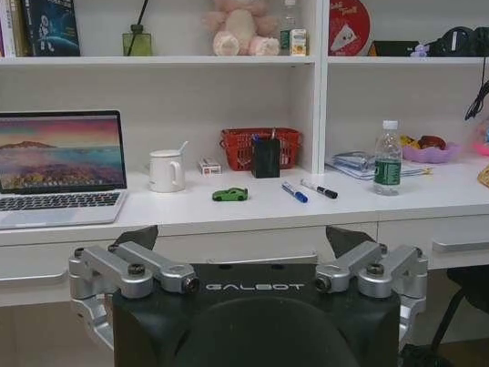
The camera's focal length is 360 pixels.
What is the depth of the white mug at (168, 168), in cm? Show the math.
True size ≈ 10.8 cm
Endpoints: (168, 149), (168, 192)
Size in pixels = 192 - 149 = 43 px
Depth = focal length · true size / size in pixels = 360 · 10.8 / 43 = 90.4 cm
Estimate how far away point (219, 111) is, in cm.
124.6
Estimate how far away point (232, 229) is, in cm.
70.9
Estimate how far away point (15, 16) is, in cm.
93.2
